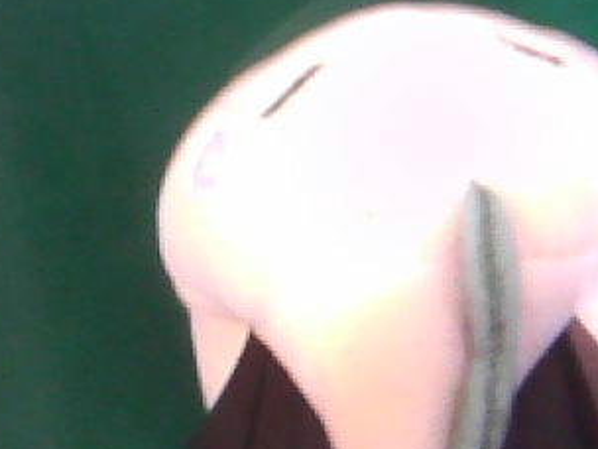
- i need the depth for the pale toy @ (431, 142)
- approximately 3.8 inches
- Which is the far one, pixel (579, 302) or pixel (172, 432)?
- pixel (172, 432)
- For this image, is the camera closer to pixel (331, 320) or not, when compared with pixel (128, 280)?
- yep
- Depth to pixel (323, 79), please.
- approximately 4.3 inches
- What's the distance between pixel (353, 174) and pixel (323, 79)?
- approximately 0.7 inches
